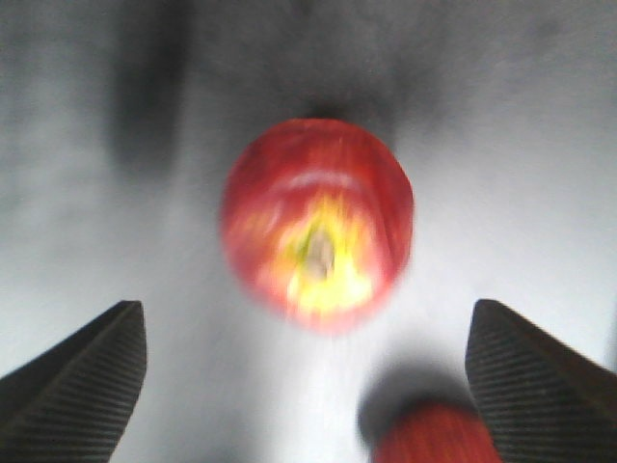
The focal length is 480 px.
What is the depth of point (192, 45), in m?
0.196
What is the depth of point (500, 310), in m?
0.111
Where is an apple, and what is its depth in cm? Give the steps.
Position in the image: (318, 206)
Opposite edges: (235, 163), (399, 273)
Span in pixels = √((399 - 235)² + (273 - 163)²) = 197 px
Actual span ≈ 6.3 cm
Depth = focal length · actual span / span in pixels = 480 · 6.3 / 197 = 15.4 cm
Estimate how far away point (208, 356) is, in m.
0.222
